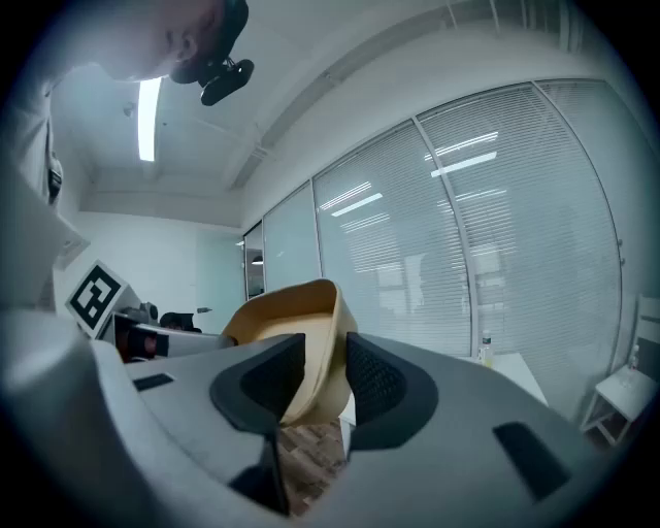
So how far is the surface at <322, 237> from the surface at <438, 209>? [centimeters] -> 94.4
How far is the surface at <322, 237> from me, looking through this camera? [centimeters] -> 139.8
the surface at <343, 143> further than 260 cm from cam
(yes/no) -> no
How far off is the surface at <424, 205> from whoever took this picture? [centimeters] -> 85.2
